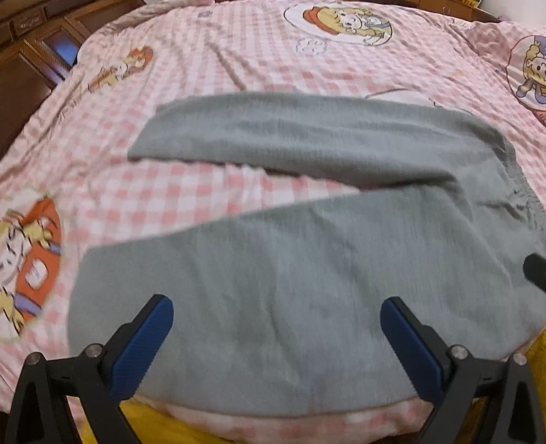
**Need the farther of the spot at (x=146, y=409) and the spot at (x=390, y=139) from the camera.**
The spot at (x=390, y=139).

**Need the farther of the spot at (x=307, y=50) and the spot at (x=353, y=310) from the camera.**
The spot at (x=307, y=50).

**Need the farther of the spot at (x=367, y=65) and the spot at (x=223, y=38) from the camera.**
The spot at (x=223, y=38).

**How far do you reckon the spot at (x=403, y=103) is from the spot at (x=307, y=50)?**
30.9 centimetres.

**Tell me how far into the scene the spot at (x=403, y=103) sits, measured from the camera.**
33.6 centimetres.

